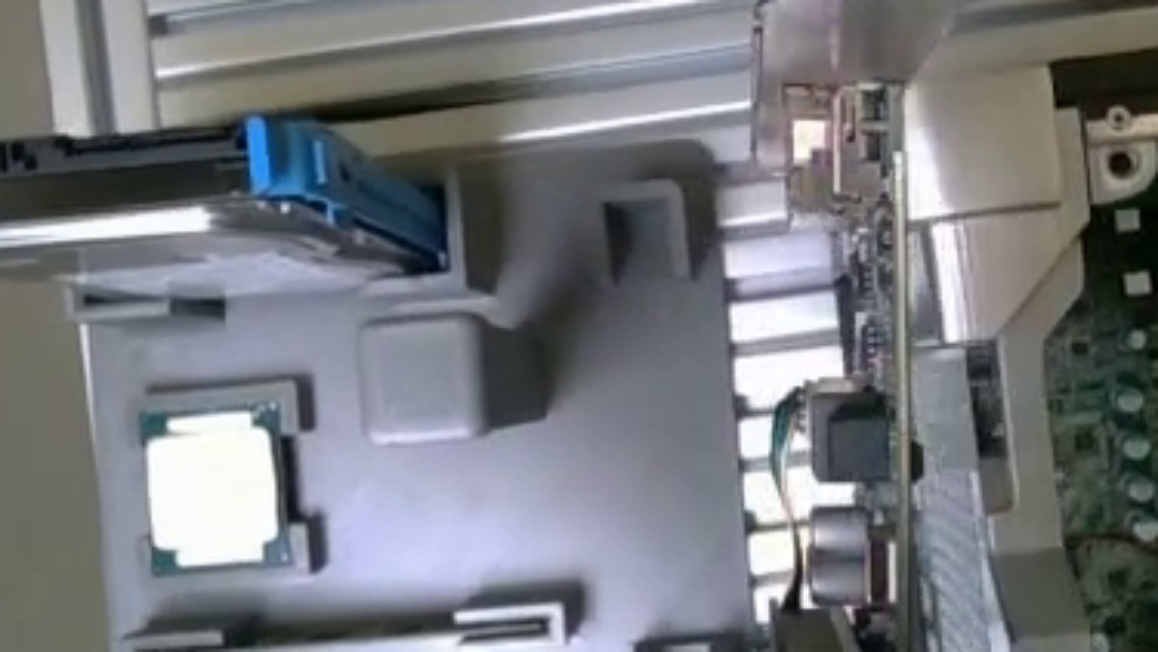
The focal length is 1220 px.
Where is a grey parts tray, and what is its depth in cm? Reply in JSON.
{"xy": [501, 573], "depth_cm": 41.2}
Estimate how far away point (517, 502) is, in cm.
41.3
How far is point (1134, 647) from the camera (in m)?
0.397
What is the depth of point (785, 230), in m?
0.419
